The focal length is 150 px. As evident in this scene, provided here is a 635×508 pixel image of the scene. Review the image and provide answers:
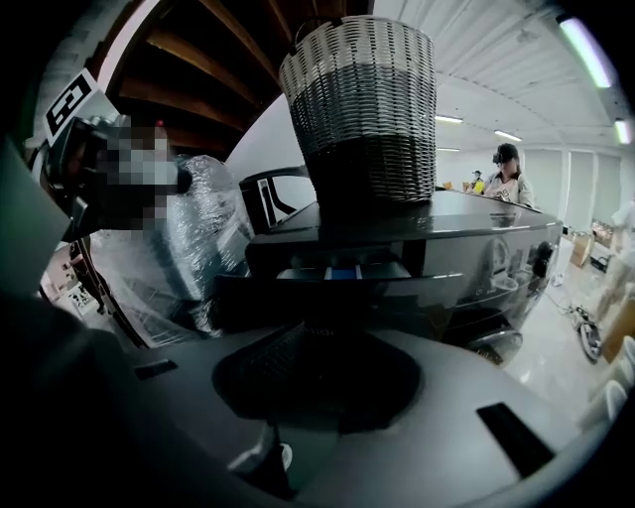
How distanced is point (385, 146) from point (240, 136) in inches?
67.46

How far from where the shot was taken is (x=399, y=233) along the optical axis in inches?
5.37

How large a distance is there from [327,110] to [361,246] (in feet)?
0.948

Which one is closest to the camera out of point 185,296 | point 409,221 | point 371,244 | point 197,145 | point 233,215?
point 371,244

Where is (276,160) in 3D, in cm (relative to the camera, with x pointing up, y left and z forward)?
(87.3, 42.4, 131.2)

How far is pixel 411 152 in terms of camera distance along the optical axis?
0.233 m

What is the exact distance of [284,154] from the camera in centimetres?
128.1

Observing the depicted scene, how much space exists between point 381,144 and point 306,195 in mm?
874

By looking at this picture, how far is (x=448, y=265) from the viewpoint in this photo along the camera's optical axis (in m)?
0.130

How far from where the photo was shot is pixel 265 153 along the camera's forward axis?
4.263 feet

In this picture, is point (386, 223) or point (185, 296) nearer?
point (386, 223)

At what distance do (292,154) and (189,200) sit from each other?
1.211 meters

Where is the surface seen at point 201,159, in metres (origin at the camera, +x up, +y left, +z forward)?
(0.300, 0.392, 0.377)

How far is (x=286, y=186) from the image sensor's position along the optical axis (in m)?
1.003

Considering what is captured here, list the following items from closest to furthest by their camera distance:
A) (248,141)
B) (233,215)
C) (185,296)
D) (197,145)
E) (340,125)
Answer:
1. (340,125)
2. (185,296)
3. (233,215)
4. (197,145)
5. (248,141)

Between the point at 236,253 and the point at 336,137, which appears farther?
the point at 236,253

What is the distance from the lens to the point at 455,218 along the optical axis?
15.2cm

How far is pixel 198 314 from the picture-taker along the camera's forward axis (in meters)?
0.350

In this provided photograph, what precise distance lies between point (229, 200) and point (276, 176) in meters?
0.547

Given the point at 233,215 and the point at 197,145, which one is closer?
the point at 233,215

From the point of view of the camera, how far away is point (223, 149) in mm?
1246

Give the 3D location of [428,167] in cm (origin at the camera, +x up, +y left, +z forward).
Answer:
(17.4, -23.0, 25.3)

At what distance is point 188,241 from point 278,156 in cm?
129.8
